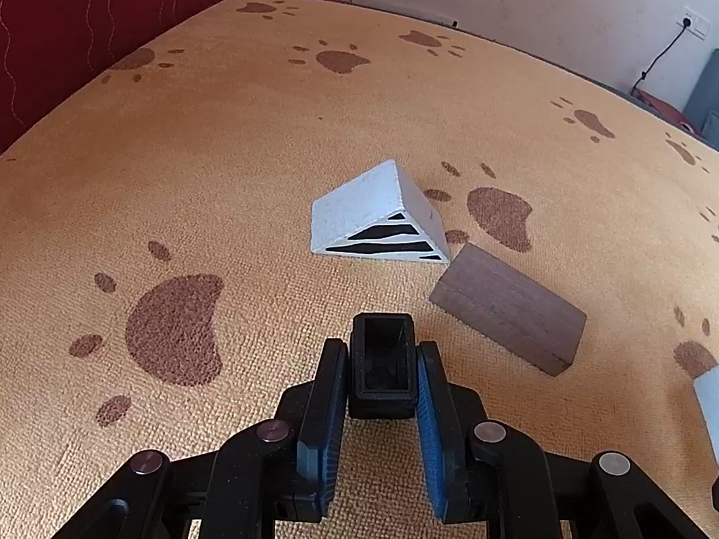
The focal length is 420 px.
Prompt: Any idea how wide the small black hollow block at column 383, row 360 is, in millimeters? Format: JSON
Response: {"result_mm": 19}

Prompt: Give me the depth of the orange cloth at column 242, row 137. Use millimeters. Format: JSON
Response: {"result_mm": 202}

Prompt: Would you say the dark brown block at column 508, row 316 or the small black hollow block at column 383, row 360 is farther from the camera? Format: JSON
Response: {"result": "dark brown block"}

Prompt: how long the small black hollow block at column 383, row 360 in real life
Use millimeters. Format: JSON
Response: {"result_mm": 30}

